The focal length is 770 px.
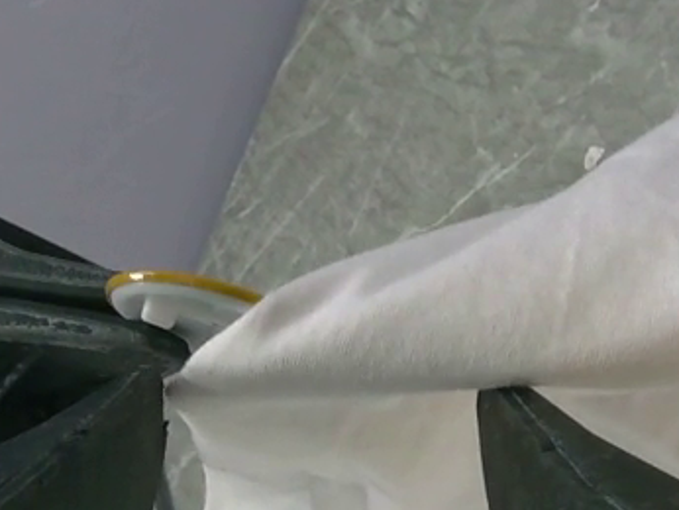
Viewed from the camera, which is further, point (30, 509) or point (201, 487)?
point (201, 487)

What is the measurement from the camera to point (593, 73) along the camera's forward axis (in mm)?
324

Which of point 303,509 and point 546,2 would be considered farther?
point 303,509

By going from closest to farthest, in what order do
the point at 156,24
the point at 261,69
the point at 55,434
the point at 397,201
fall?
the point at 55,434, the point at 397,201, the point at 156,24, the point at 261,69

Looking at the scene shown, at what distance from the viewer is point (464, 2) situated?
1.349 feet

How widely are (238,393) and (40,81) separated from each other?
498mm

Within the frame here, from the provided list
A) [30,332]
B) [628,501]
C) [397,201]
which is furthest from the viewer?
[397,201]

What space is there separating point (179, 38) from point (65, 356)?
1.540 ft

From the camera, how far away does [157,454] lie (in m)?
0.143

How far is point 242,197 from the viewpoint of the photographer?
61.7cm

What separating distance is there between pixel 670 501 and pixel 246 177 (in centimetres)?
55.7

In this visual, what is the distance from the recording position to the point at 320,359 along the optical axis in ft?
0.458

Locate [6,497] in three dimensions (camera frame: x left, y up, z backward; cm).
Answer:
(3.6, -2.6, -8.3)

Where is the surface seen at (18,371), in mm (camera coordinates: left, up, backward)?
(77, -28, -185)

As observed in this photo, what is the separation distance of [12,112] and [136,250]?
15.7 cm

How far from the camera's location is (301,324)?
5.62 inches

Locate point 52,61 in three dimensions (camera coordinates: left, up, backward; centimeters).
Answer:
(21.2, 14.2, -57.6)

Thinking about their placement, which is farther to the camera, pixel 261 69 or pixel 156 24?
pixel 261 69

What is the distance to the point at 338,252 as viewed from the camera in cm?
47.6

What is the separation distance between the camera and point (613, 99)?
312 mm

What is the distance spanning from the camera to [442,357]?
13.9 cm

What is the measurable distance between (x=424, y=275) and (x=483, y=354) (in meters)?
0.019

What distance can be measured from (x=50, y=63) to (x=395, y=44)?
272mm
